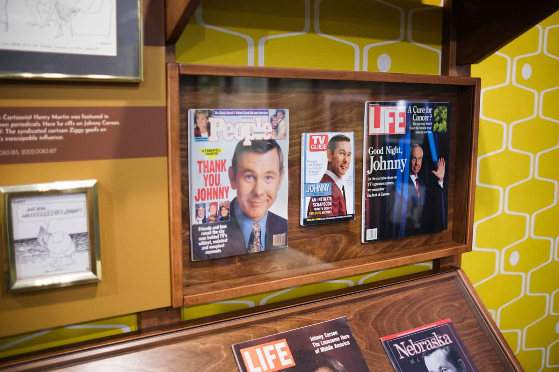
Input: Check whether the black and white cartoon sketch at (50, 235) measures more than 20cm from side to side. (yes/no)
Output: no
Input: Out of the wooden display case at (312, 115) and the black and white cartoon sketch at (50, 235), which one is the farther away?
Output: the wooden display case
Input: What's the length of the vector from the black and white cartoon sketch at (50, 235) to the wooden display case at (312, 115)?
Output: 0.560m
